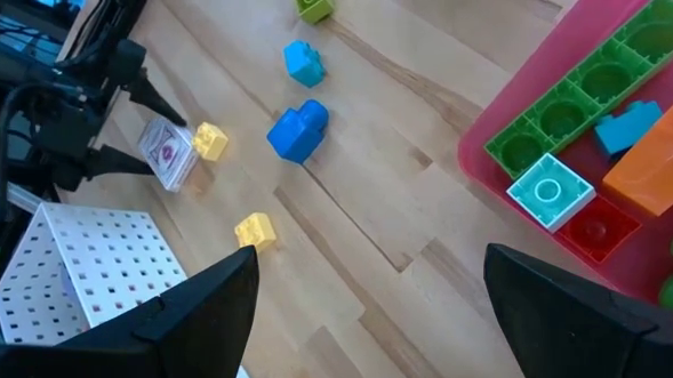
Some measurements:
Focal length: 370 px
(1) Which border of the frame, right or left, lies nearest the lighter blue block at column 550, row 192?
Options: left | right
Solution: right
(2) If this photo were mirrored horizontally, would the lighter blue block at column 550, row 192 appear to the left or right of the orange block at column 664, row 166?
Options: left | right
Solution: right
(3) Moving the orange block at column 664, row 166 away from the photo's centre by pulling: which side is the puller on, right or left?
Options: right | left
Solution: right
